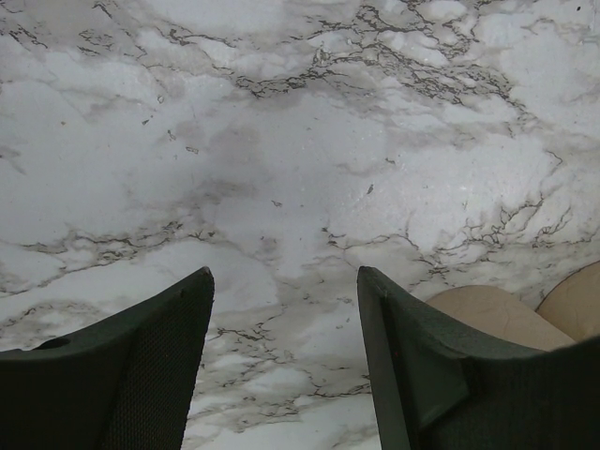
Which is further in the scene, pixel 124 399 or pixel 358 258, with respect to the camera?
pixel 358 258

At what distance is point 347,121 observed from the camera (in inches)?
7.90

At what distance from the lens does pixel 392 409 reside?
9.7cm

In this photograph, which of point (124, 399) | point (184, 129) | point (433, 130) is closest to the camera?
point (124, 399)

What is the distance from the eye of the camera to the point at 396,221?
227mm

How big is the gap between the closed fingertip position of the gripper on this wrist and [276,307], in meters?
0.090

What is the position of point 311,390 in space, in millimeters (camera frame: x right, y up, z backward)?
(6, -115, -261)

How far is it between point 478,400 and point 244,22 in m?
0.183

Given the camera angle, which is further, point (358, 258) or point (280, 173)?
point (358, 258)

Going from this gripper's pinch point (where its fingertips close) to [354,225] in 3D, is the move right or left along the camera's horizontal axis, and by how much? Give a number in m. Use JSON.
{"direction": "right", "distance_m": 0.038}

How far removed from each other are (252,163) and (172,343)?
12.1 centimetres

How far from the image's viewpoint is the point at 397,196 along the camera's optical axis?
221 mm

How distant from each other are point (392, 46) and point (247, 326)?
18.3 cm

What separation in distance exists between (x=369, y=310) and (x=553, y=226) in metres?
0.195

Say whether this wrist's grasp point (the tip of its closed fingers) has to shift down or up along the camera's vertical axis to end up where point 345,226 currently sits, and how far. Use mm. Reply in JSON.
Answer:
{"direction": "up", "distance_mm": 21}

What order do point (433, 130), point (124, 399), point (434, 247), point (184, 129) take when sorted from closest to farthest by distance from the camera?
1. point (124, 399)
2. point (184, 129)
3. point (433, 130)
4. point (434, 247)

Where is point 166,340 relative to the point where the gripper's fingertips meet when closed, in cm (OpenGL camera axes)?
(-2.9, -1.0, 5.4)

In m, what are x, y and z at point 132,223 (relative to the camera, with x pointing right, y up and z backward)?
(-0.093, 0.003, -0.200)

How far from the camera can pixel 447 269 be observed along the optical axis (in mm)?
245

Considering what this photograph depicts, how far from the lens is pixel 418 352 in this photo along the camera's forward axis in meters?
0.076

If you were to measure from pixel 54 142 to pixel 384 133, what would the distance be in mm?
171

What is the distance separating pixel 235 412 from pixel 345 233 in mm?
149

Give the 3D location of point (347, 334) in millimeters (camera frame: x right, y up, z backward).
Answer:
(30, -71, -250)

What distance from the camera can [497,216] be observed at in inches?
9.36

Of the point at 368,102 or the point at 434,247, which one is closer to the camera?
the point at 368,102

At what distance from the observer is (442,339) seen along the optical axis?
7.6cm

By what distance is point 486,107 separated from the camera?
0.212m
